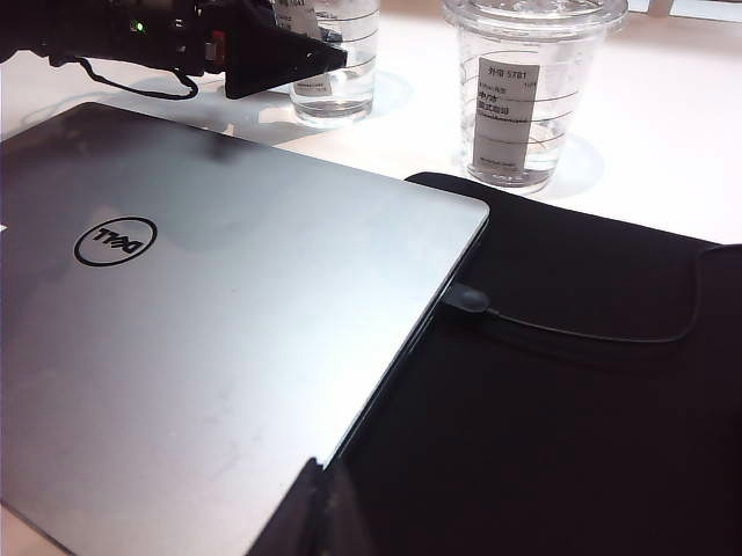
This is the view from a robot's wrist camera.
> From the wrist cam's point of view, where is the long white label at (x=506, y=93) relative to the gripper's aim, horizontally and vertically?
Shift 7.2 cm right and 1.8 cm up.
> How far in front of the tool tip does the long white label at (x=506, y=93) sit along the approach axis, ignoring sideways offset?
23.0 cm or so.
